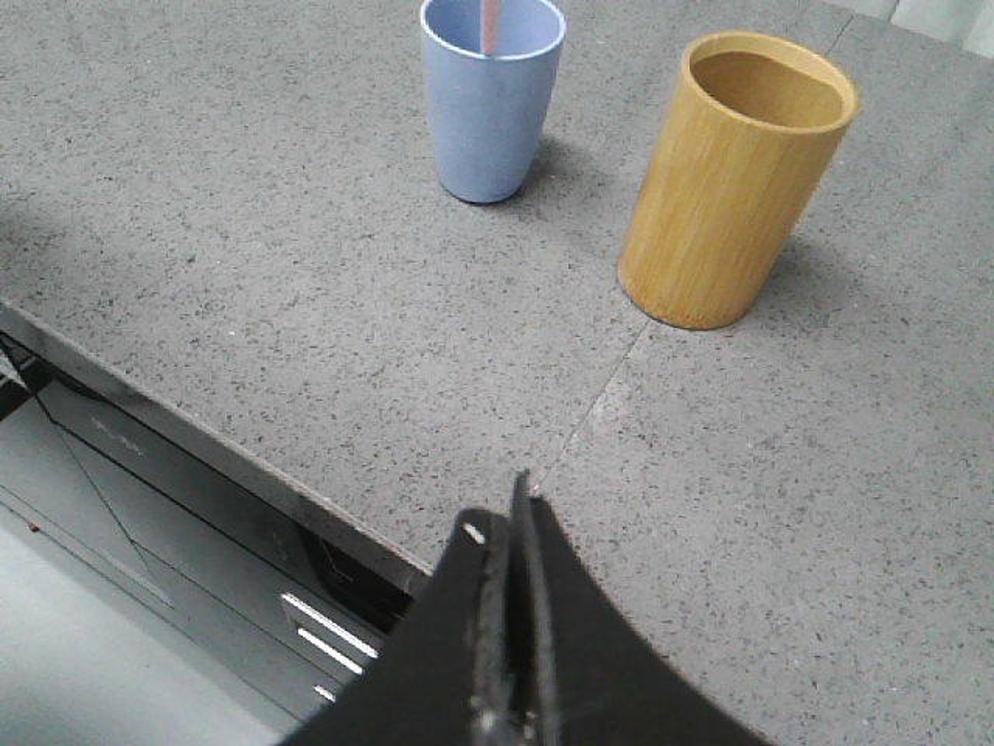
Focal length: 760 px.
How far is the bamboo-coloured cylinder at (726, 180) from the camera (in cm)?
36.6
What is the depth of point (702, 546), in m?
0.345
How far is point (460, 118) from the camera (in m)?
0.420
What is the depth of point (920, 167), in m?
0.543
